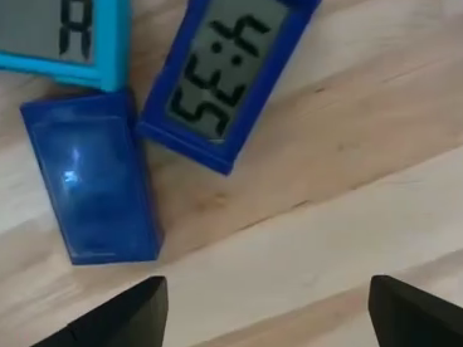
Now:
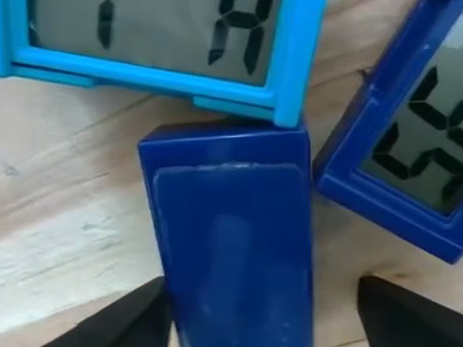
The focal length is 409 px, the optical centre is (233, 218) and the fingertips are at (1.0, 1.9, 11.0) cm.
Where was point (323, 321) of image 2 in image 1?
[174, 232]
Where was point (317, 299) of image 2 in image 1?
[166, 217]
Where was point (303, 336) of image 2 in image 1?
[146, 236]
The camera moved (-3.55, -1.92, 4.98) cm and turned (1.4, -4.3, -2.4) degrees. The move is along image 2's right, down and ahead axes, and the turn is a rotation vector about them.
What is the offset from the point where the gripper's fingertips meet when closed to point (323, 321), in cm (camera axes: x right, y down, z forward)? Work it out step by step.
Match in image 1: (174, 232)
Lens distortion: small
Without the rotation = (174, 232) rotated by (-1.4, 4.3, 2.4) degrees = (204, 240)
Shift in x = 204 - 323 = -119 px
Pixels from centre = 204 - 233 = -29 px
Depth = (focal length × move right - pixels from centre × move ahead) / shift = (409 × (-3.55) - (-29) × 4.98) / (-119) = (-1451.95 - (-144.42)) / (-119) = -1307.53 / (-119) = 11.0 cm
Right of the camera = (x - centre x) × depth / focal length = (323 - 233) × 11.0 / 409 = 2.4 cm
Down from the camera = (y - centre y) × depth / focal length = (321 - 218) × 11.0 / 409 = 2.8 cm
From the fingertips = (right, down, depth) - fingertips = (2.4, 2.8, 11.0) - (1.0, 1.9, 11.0) = (1.4, 0.9, 0.0) cm
Between the fingers? yes
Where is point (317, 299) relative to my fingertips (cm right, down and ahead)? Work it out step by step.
Match in image 1: (166, 217)
Lens distortion: small
Without the rotation = (166, 217) rotated by (-1.4, 4.3, 2.4) degrees = (197, 225)
Shift in x = 197 - 317 = -120 px
Pixels from centre = 197 - 233 = -36 px
Depth = (focal length × move right - pixels from centre × move ahead) / shift = (409 × (-3.55) - (-36) × 4.98) / (-120) = (-1451.95 - (-179.28)) / (-120) = -1272.67 / (-120) = 10.6 cm
Right of the camera = (x - centre x) × depth / focal length = (317 - 233) × 10.6 / 409 = 2.2 cm
Down from the camera = (y - centre y) × depth / focal length = (299 - 218) × 10.6 / 409 = 2.1 cm
From the fingertips = (right, down, depth) - fingertips = (2.2, 2.1, 10.6) - (1.0, 1.9, 11.0) = (1.2, 0.2, -0.4) cm
Between the fingers? yes
